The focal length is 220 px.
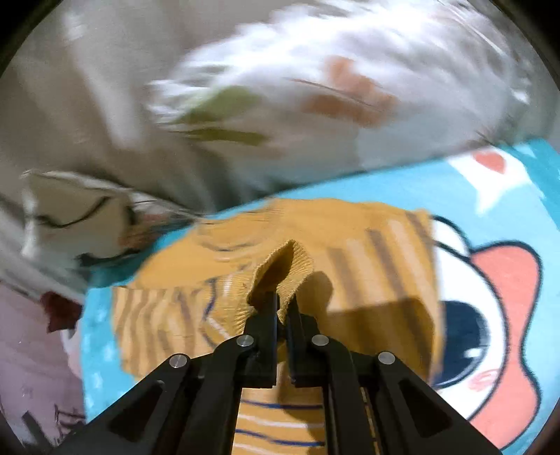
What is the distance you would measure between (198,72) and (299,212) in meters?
0.168

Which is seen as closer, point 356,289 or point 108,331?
point 356,289

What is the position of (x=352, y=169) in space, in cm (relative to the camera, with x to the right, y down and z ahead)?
(8.2, -7.7, 21.5)

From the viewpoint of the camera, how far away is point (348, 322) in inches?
5.97

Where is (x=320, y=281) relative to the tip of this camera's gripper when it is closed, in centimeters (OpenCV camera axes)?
(3.6, -0.2, 4.8)

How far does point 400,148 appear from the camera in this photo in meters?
0.173

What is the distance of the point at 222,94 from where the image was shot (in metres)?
0.136

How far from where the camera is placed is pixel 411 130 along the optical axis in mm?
149

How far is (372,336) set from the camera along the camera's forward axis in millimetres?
140

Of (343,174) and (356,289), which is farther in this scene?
(343,174)

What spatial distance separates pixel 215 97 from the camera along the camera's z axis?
138 mm

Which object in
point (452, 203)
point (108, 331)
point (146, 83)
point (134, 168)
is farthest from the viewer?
point (108, 331)

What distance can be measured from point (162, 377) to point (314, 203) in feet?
0.666

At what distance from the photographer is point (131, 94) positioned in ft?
0.493

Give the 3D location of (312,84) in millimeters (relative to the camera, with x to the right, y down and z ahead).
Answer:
(26, -114, 126)

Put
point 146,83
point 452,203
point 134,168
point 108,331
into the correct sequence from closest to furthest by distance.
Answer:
1. point 146,83
2. point 452,203
3. point 134,168
4. point 108,331

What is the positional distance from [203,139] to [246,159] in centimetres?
5.0

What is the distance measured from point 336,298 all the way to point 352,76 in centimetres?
17.4

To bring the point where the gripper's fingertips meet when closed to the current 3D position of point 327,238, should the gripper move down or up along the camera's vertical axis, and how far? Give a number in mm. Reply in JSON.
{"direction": "up", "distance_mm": 39}

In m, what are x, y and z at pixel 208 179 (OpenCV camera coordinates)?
(-0.100, -0.089, 0.296)

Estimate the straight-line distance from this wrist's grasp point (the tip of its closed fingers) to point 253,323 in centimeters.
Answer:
4.3

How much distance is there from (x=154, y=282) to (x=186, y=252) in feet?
0.232

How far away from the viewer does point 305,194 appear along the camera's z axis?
0.257 metres

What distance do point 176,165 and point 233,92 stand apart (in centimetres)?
16.3

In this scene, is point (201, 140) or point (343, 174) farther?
point (343, 174)

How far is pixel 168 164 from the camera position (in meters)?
0.255

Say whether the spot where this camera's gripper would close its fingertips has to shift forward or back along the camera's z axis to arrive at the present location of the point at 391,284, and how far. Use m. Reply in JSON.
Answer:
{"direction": "forward", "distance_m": 0.026}
